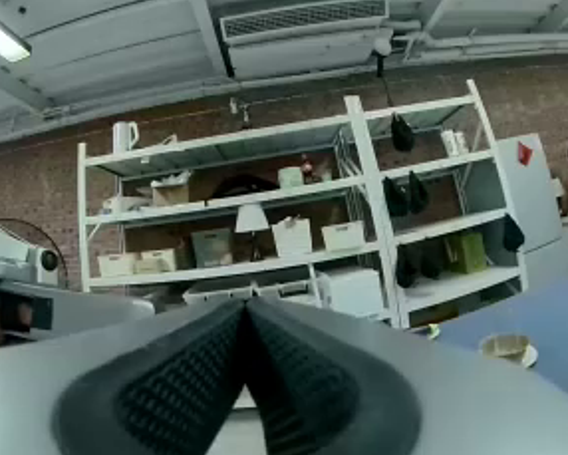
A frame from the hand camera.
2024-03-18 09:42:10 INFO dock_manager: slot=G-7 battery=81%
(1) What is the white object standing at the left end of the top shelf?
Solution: It looks like a white jug or kettle with a handle.
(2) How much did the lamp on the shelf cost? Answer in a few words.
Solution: Can't tell from the photo.
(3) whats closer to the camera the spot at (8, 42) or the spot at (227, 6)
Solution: the spot at (8, 42)
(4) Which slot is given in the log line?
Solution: The slot given in the log line is G-7.
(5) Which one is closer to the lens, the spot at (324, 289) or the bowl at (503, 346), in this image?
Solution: the bowl at (503, 346)
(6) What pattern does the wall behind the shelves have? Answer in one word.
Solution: Brick
